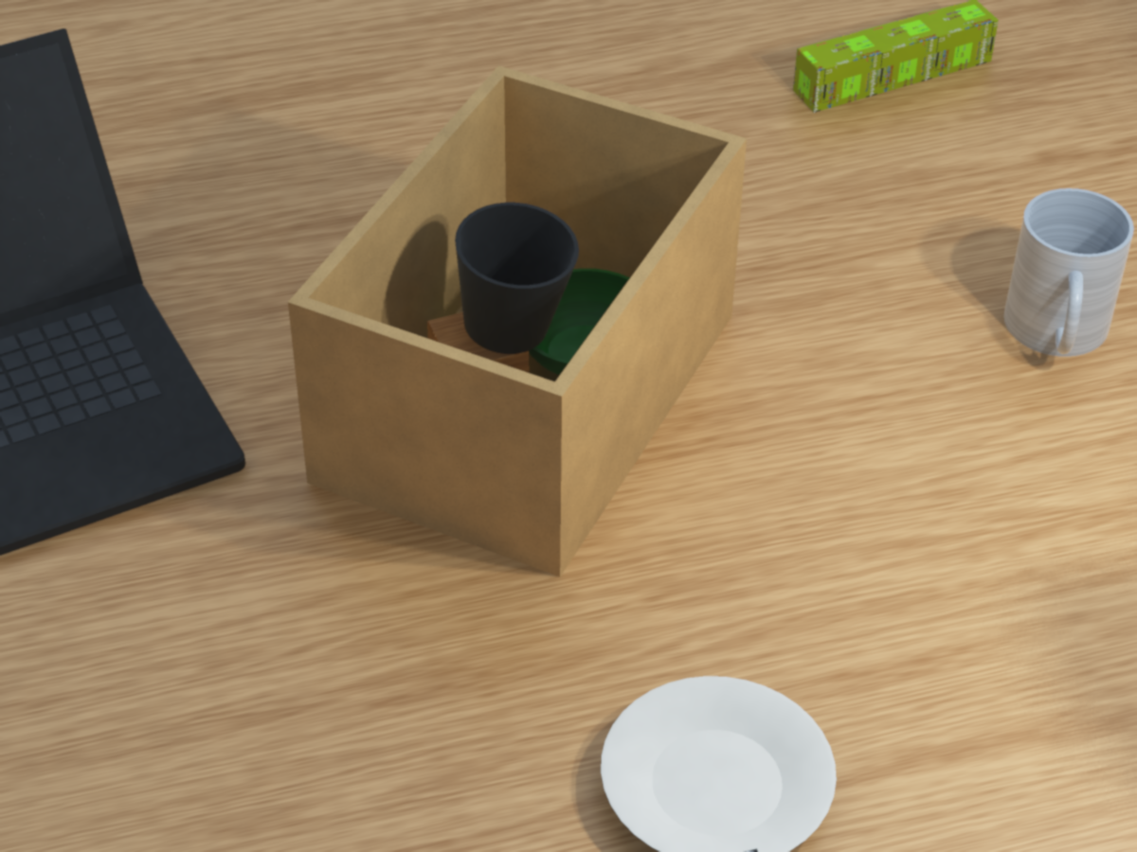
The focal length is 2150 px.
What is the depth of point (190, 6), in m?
1.959
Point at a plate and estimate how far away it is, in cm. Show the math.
Pixel: (718, 768)
Opposite edges: (602, 763), (834, 763)
Apparent span = 834 - 602 = 232 px
Real span ~ 14.4 cm
Depth = focal length * real span / apparent span = 2150 * 14.4 / 232 = 133.4 cm
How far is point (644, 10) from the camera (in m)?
1.961
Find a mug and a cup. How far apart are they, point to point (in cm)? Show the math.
Mug: at (1064, 283), depth ~ 158.4 cm
Cup: at (514, 259), depth ~ 155.4 cm
Gap in the image plane ~ 40.4 cm
Depth gap = 158.4 - 155.4 = 3.0 cm
Distance = sqrt(gap in the image plane**2 + depth gap**2) = sqrt(40.4**2 + 3.0**2) = 40.5 cm
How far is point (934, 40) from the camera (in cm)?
185.9
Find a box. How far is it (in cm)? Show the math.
Pixel: (894, 55)
Opposite edges: (793, 83), (997, 27)
Apparent span = sqrt((997 - 793)**2 + (83 - 27)**2) = 212 px
Real span ~ 18.9 cm
Depth = focal length * real span / apparent span = 2150 * 18.9 / 212 = 191.7 cm
